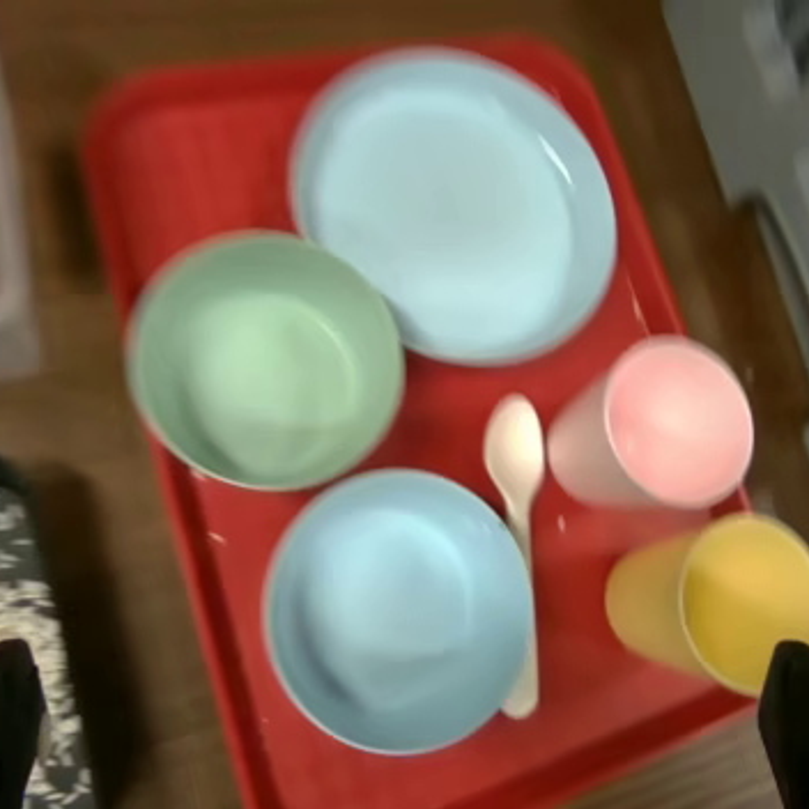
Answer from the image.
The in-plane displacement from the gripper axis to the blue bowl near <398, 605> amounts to 5 millimetres to the left and 171 millimetres down.
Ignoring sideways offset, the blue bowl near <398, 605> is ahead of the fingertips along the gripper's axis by 216 millimetres.
